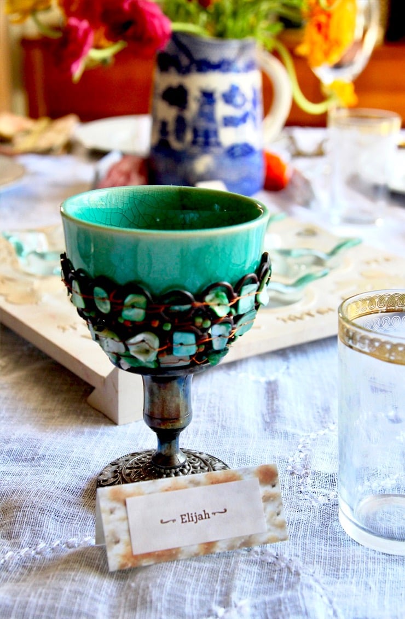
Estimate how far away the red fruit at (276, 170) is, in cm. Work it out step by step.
Endpoints: (273, 152), (273, 191)
Real size ≈ 5.5 cm
Size in the image = 191 - 152 = 39 px
Focal length ≈ 710 px
Depth = focal length * real size / size in the image = 710 * 5.5 / 39 = 100.1 cm
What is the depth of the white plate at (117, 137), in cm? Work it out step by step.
Endpoints: (74, 134), (150, 134)
Real size ≈ 13.3 cm
Size in the image = 150 - 74 = 76 px
Depth = focal length * real size / size in the image = 710 * 13.3 / 76 = 124.2 cm
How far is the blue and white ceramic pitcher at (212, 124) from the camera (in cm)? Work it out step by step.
Endpoints: (238, 39), (239, 194)
Real size ≈ 18.7 cm
Size in the image = sqrt((239 - 238)^2 + (194 - 39)^2) = 155 px
Depth = focal length * real size / size in the image = 710 * 18.7 / 155 = 85.7 cm
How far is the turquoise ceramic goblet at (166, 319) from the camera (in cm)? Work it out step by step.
Endpoints: (166, 185), (166, 477)
Real size ≈ 13.0 cm
Size in the image = 477 - 185 = 292 px
Depth = focal length * real size / size in the image = 710 * 13.0 / 292 = 31.6 cm
